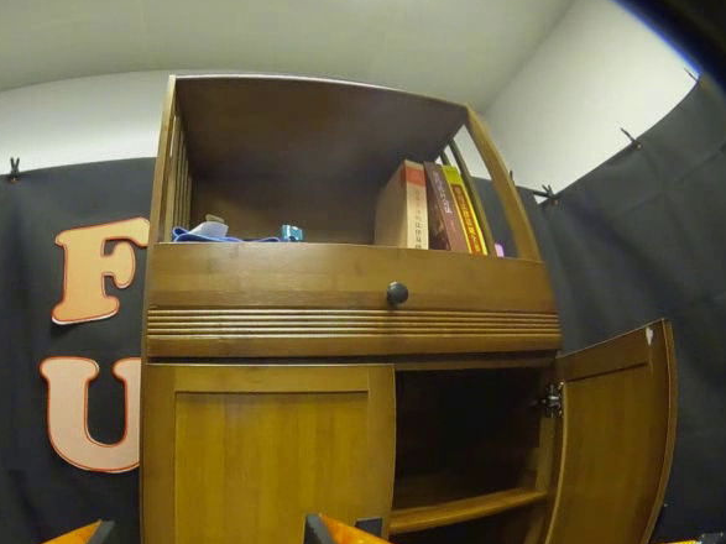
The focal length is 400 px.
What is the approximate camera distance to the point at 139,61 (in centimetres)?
182.1

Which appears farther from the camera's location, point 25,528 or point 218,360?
point 25,528

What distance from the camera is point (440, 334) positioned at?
0.482 metres

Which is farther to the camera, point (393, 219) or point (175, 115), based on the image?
point (393, 219)

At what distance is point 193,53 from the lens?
1897 mm

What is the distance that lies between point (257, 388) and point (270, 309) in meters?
0.100

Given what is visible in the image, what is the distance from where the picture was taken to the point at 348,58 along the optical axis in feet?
7.047

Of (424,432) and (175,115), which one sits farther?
(424,432)

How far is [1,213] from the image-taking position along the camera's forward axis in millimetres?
804

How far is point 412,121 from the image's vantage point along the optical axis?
33.07 inches

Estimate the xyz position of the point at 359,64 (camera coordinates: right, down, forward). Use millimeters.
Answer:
(128, -1466, 2197)

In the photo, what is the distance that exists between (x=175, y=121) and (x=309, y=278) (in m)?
0.452

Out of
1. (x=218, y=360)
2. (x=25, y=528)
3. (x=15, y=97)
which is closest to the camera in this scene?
(x=218, y=360)

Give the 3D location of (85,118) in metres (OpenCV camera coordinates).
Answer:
(-1.235, -0.967, 1.493)

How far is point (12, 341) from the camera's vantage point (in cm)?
67.5

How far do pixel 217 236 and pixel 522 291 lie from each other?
0.464 m

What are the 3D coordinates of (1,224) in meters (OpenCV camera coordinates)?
(-0.996, -0.224, 0.787)

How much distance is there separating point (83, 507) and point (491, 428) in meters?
0.925

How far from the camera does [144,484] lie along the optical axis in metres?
0.306

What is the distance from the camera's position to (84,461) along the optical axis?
2.018 ft

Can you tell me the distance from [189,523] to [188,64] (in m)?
2.540

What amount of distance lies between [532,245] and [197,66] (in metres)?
2.259

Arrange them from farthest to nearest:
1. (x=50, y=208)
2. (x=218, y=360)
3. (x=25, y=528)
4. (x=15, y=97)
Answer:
(x=15, y=97)
(x=50, y=208)
(x=25, y=528)
(x=218, y=360)
